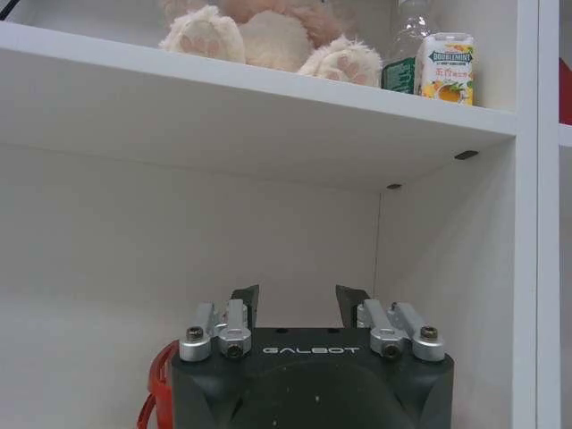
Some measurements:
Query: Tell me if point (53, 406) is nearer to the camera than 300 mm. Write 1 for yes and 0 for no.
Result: 0
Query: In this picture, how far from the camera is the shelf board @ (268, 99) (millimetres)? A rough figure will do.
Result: That's 242 mm.
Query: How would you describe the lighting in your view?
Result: Soft and slightly dim
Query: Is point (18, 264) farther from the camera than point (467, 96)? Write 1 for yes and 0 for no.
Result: 1
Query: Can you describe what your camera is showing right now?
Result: I'm looking slightly upward into a white shelving unit, with my dark gripper at the bottom of the view. On the shelf above are a fluffy plush toy, a clear bottle with a green label and a Doublemint container. Something red and curved is partly hidden behind the left side of my gripper.
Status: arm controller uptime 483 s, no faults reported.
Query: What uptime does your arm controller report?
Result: My arm controller reports an uptime of 483 s.
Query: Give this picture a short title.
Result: Gripper facing a white shelf
